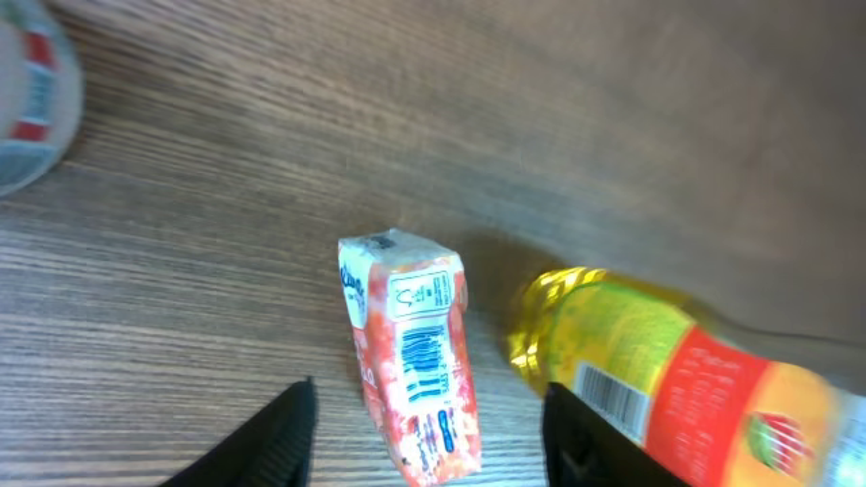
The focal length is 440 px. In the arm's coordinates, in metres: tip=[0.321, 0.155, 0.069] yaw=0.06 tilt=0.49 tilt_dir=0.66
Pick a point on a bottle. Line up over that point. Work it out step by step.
Bottle: pixel (738, 418)
Going straight down, the gripper lands at: (385, 351)
Gap right in the image ≈ 0.078 m
Gap up in the image ≈ -0.013 m
Image right, in the arm's axes = (cos(yaw), sin(yaw)) = (cos(0.06), sin(0.06)) = (0.998, 0.060)
Image up, in the arm's axes = (-sin(yaw), cos(yaw)) = (-0.060, 0.998)
Move = gap right × image right + gap up × image up = 0.078 × (0.998, 0.060) + (-0.013) × (-0.060, 0.998) = (0.079, -0.008) m
Target = tip + move = (0.321, 0.155) + (0.079, -0.008) = (0.400, 0.147) m
Length of the move = √(0.079² + (-0.008)²) = 0.079 m
Lined up before moving (within 0.02 m)? 0.079 ≥ 0.02, so no
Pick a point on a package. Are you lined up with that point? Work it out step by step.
Package: pixel (401, 271)
Going straight down, the gripper lands at: (385, 351)
Gap right in the image ≈ 0.003 m
Gap up in the image ≈ 0.023 m
Image right, in the arm's axes = (cos(yaw), sin(yaw)) = (cos(0.06), sin(0.06)) = (0.998, 0.060)
Image up, in the arm's axes = (-sin(yaw), cos(yaw)) = (-0.060, 0.998)
Move = gap right × image right + gap up × image up = 0.003 × (0.998, 0.060) + 0.023 × (-0.060, 0.998) = (0.002, 0.023) m
Target = tip + move = (0.321, 0.155) + (0.002, 0.023) = (0.323, 0.178) m
Length of the move = √(0.002² + 0.023²) = 0.023 m
Lined up (within 0.02 m)? 0.023 ≥ 0.02, so no
